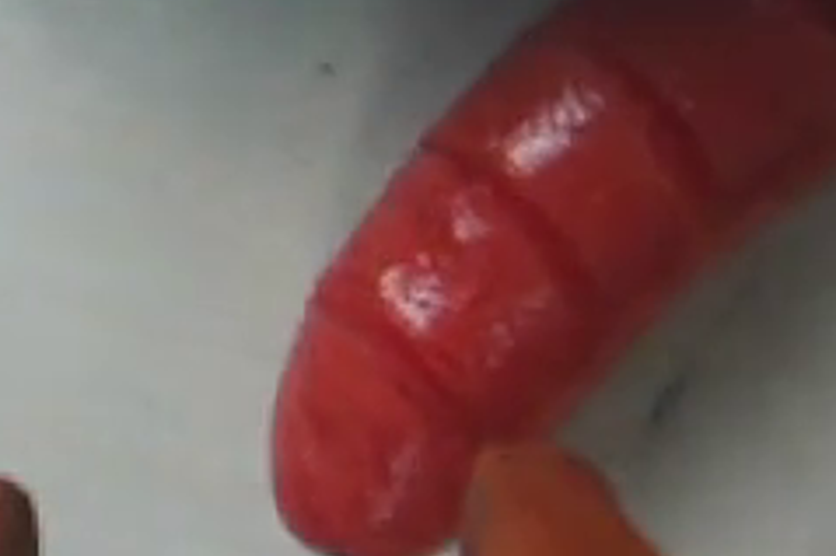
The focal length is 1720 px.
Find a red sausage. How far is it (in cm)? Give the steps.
Position in the image: (641, 194)
Edges: (526, 35), (717, 258)
Span in the image = sqrt((717 - 526)**2 + (258 - 35)**2) = 294 px
Real span ~ 2.5 cm
Depth = focal length * real span / span in the image = 1720 * 2.5 / 294 = 14.6 cm
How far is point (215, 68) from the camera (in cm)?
19.2
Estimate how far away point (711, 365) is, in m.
0.170
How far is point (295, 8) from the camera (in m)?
0.187
